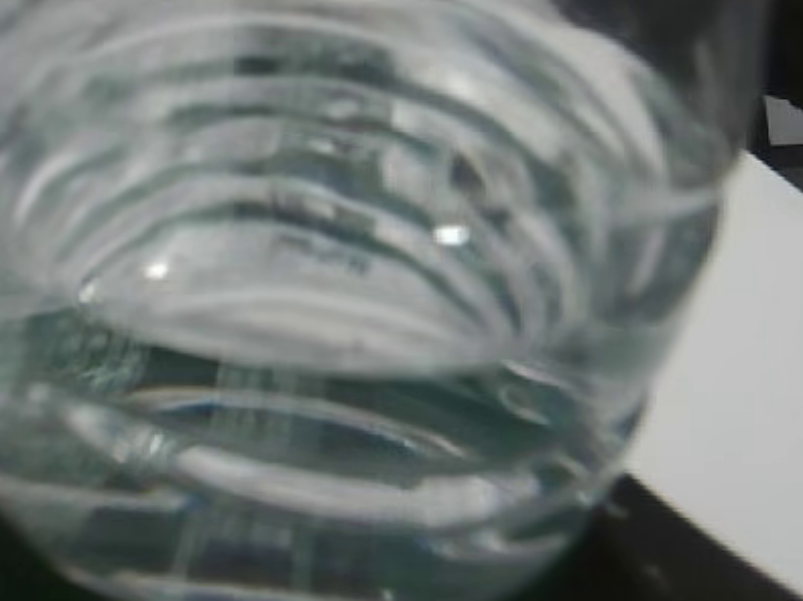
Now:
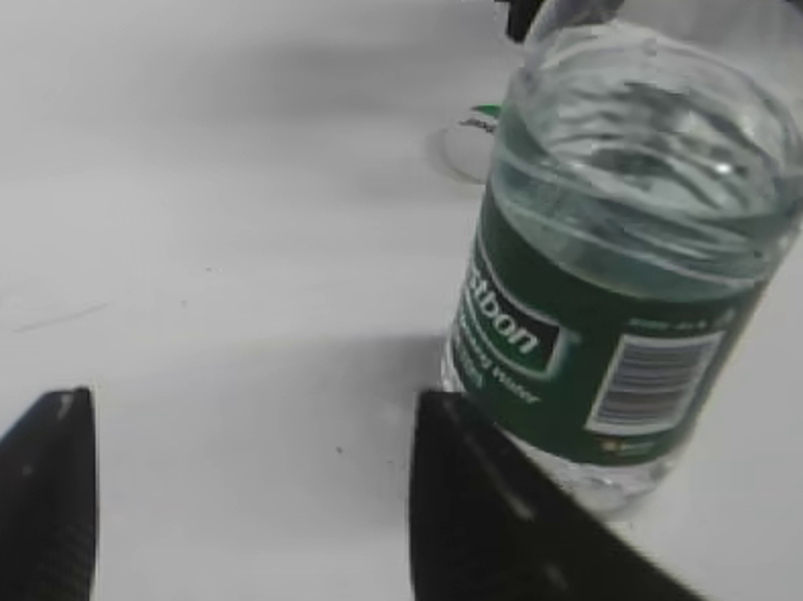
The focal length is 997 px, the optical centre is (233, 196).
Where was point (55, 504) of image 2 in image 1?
on the gripper
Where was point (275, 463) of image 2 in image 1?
out of view
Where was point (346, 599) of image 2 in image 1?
out of view
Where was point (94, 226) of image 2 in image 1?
out of view
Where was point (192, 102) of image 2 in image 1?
out of view
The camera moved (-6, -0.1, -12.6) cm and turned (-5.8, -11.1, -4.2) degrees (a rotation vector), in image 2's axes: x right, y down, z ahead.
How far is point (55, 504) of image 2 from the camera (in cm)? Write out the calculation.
Match in image 1: it moves with the camera, so can't triangulate
Depth ~ 9.7 cm
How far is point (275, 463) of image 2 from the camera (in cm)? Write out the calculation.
Match in image 1: out of view, so can't triangulate
Depth ~ 25.4 cm
